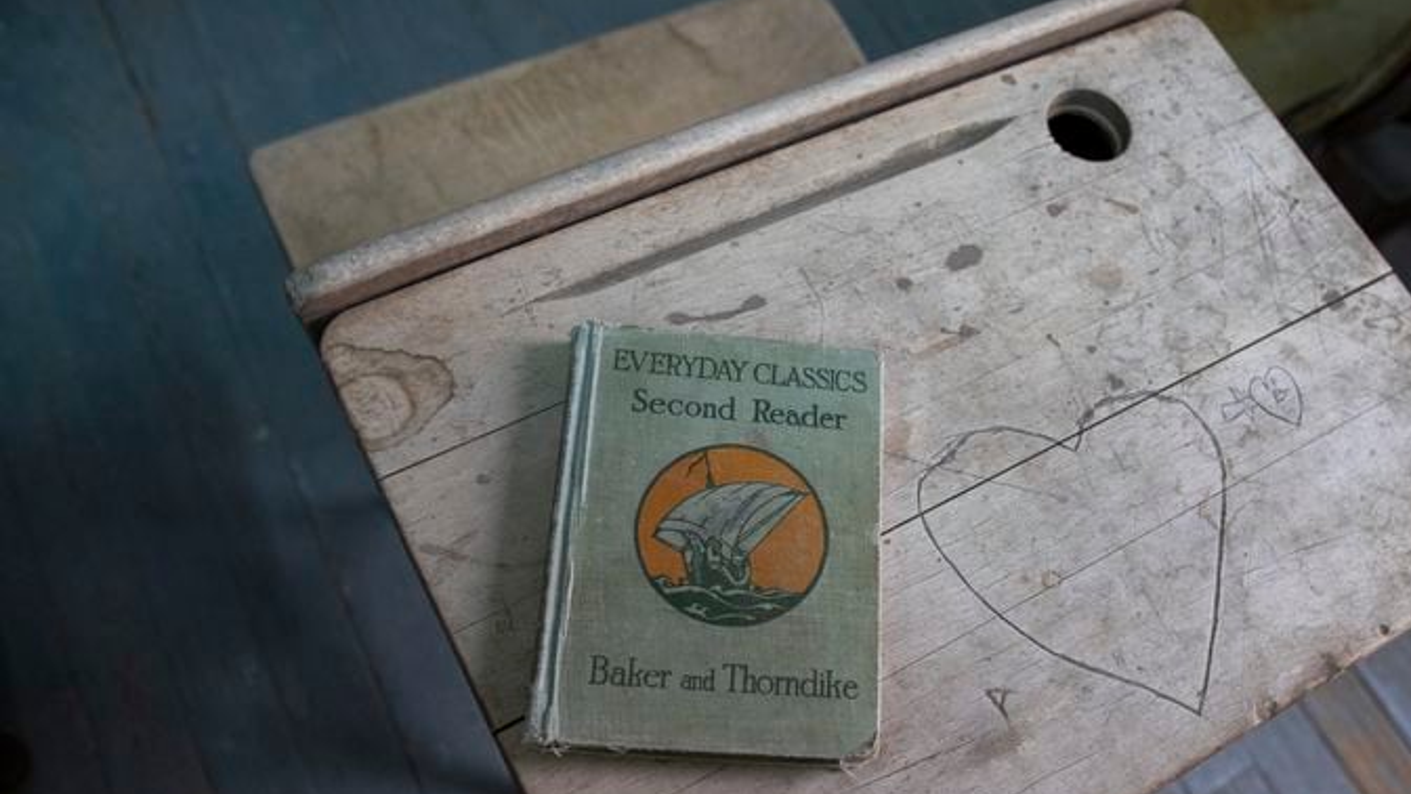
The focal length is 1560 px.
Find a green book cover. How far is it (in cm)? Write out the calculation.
Position in the image: (712, 551)
Edge pixels: (704, 753), (725, 337)
Size in pixels = √((725 − 704)² + (753 − 337)²) = 417 px
Physical size ≈ 17.4 cm
Distance from the camera = focal length × physical size ÷ size in pixels = 1560 × 17.4 ÷ 417 = 65.1 cm
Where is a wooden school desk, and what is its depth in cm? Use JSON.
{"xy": [1025, 458], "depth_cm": 70.4}
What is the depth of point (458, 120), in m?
0.917
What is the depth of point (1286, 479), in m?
0.711
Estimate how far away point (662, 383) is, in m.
0.680
